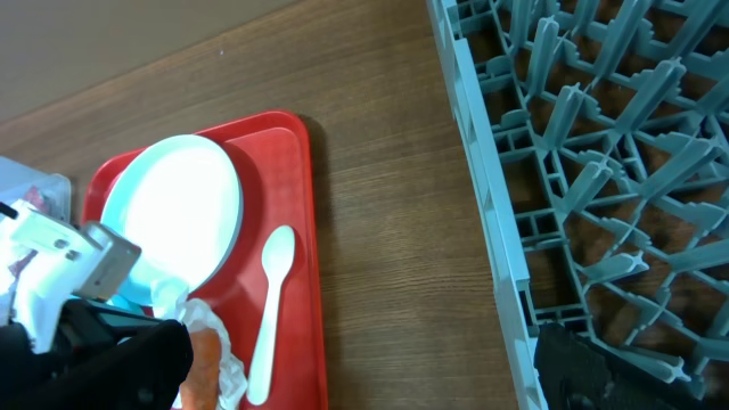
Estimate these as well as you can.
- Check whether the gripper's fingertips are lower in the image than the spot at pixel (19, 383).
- No.
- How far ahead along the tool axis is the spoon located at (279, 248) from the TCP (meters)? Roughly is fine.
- About 0.23 meters.
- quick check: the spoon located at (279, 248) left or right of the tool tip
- Left.
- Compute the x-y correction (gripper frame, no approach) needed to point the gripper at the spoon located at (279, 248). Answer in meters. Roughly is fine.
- 0.08 meters to the left / 0.11 meters down.
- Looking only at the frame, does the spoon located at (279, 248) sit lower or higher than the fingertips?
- Higher.
